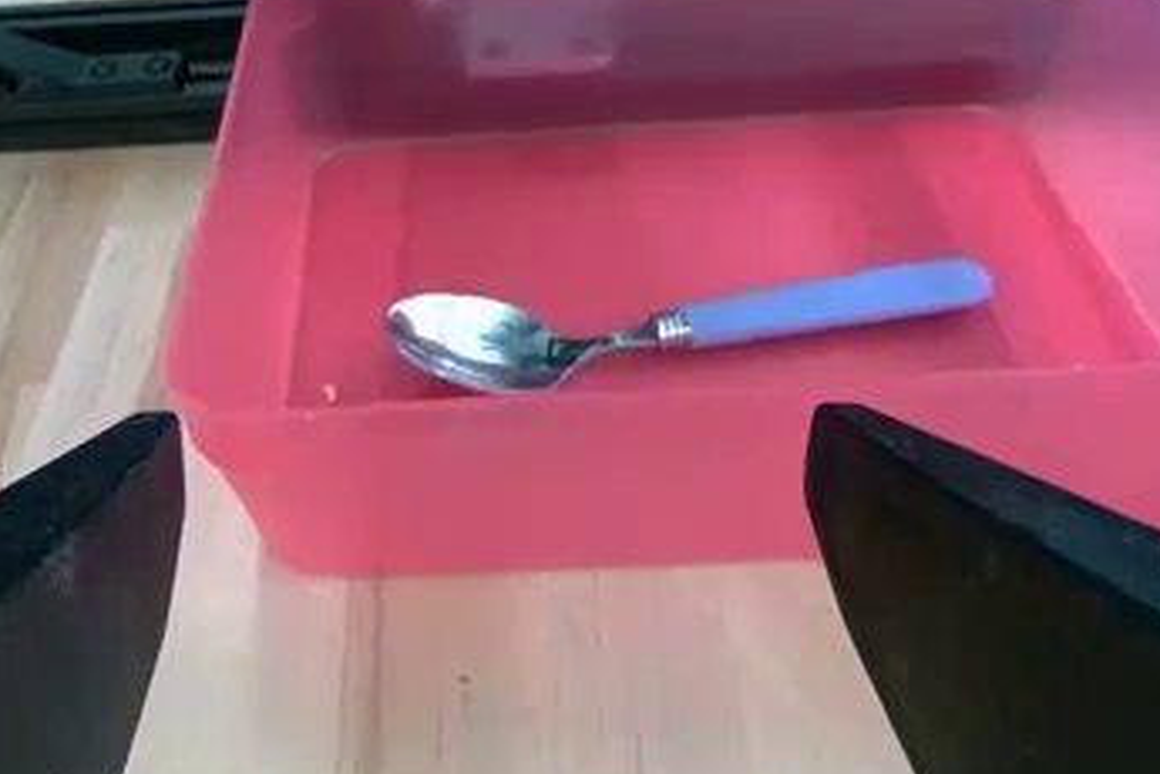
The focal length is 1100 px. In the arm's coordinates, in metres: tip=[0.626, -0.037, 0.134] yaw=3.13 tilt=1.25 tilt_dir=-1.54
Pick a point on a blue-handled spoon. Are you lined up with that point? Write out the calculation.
Blue-handled spoon: at (670, 318)
Going straight down, the gripper lands: below the image
Error right in the image ≈ 0.042 m
Error up in the image ≈ 0.148 m
Image right, in the arm's axes = (cos(yaw), sin(yaw)) = (cos(3.13), sin(3.13)) = (-1.000, 0.012)
Image up, in the arm's axes = (-sin(yaw), cos(yaw)) = (-0.012, -1.000)
Move = error right · image right + error up · image up = 0.042 · (-1.000, 0.012) + 0.148 · (-0.012, -1.000) = (-0.044, -0.147) m
Target = tip + move = (0.626, -0.037) + (-0.044, -0.147) = (0.582, -0.184) m
Distance to move = √((-0.044)² + (-0.147)²) = 0.153 m
Lined up (within 0.02 m)? 0.153 ≥ 0.02, so no
